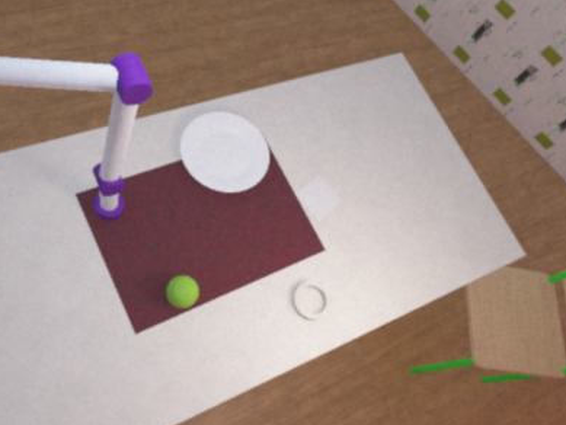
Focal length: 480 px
Query: What distance separates the tile near column 317, row 197 from the plate near column 224, row 152 (m)? Leave out the unit.
Result: 0.29
Query: How far does the camera sit from the point at column 152, row 252 (m)? Leave out the unit.
Result: 1.18
Query: the point at column 152, row 61 or the tile near column 317, row 197 nearer to camera
Result: tile near column 317, row 197
Query: How much distance separates the camera from the point at column 223, row 117 (m)? Leave out the unit.
Result: 1.38
Query: how about the point at column 293, row 342, is it farther than 0.8 meters from the camera
(Y/N)
Result: Y
